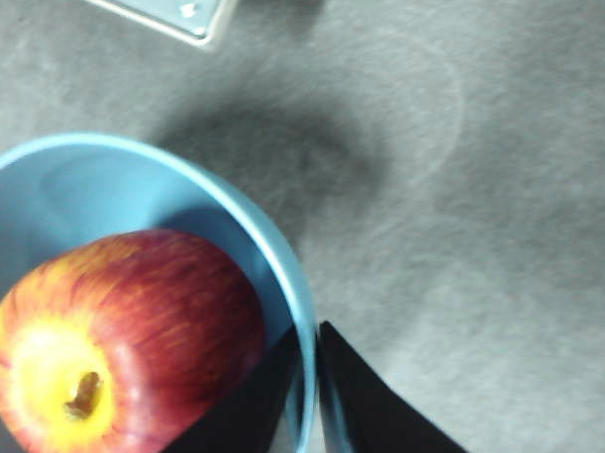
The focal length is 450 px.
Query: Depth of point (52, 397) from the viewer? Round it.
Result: 11cm
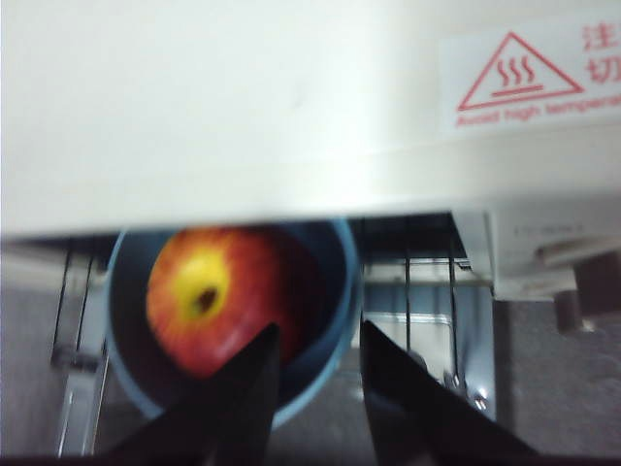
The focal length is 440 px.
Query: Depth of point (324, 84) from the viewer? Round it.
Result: 9cm
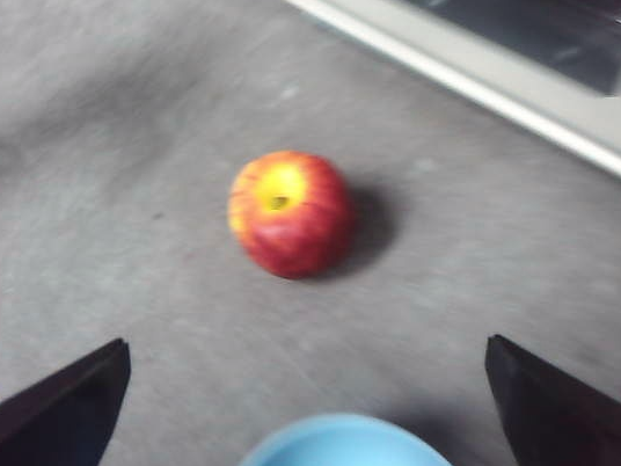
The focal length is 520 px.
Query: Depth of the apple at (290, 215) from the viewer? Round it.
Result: 28cm
